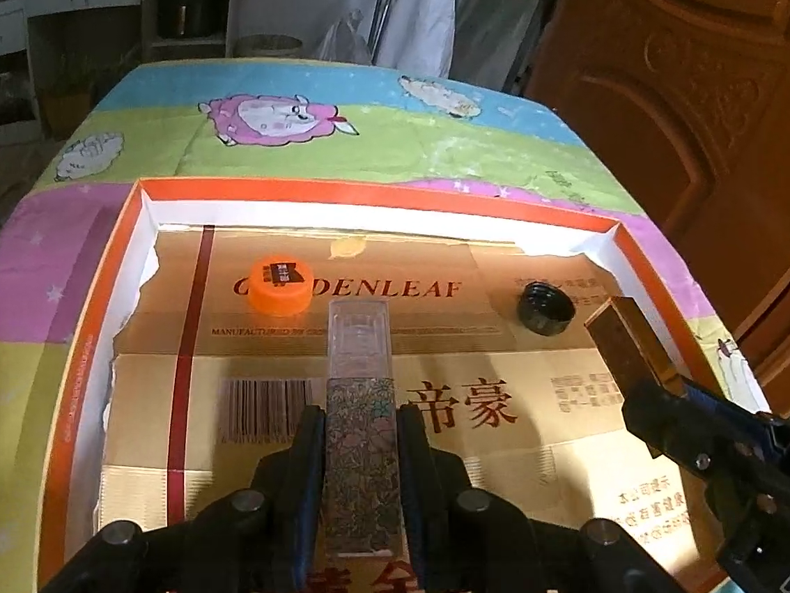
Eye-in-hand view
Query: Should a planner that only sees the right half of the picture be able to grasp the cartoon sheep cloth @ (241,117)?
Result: no
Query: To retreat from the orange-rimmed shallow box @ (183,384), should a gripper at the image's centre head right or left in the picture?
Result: right
